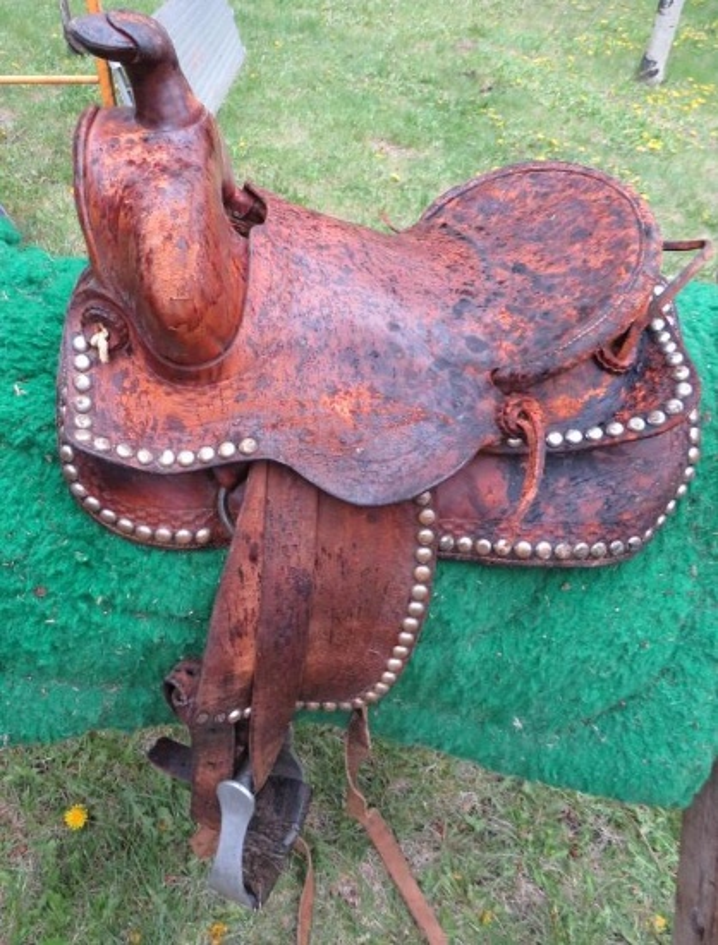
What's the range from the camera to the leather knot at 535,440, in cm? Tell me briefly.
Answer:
About 79cm.
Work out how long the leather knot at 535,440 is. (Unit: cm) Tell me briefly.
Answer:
It comes to about 8cm.
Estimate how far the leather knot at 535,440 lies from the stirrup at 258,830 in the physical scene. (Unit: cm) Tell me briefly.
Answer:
Around 37cm, point to point.
